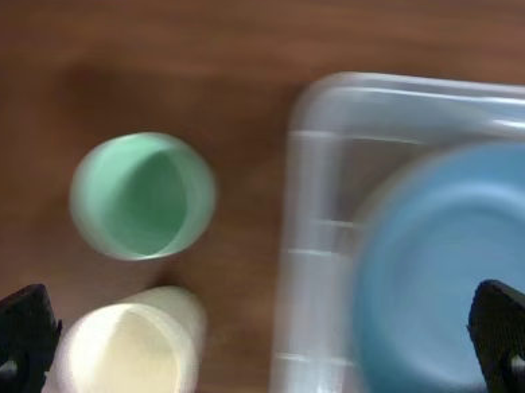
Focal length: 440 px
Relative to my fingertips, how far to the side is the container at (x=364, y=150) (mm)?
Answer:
74 millimetres right
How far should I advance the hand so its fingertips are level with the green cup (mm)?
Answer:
approximately 225 millimetres
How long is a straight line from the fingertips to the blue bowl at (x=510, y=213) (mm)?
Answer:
approximately 267 millimetres
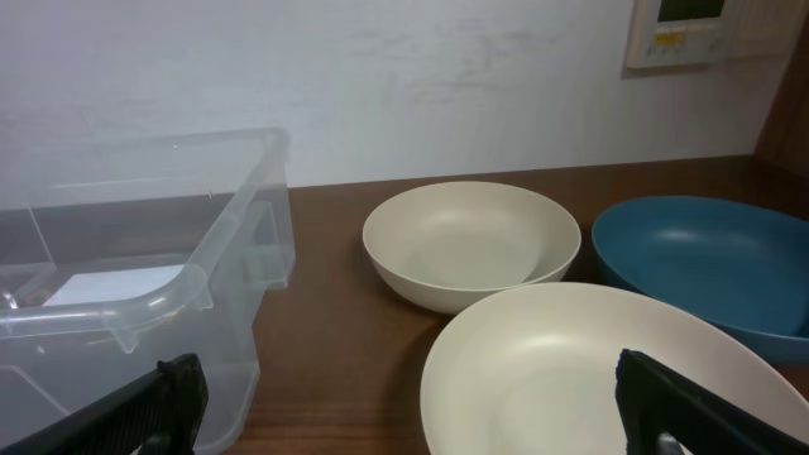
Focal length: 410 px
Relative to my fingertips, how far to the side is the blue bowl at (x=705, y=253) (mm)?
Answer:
301 millimetres right
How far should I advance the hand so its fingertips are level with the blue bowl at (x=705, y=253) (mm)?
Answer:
approximately 286 millimetres
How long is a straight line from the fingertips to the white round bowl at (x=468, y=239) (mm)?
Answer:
approximately 371 millimetres
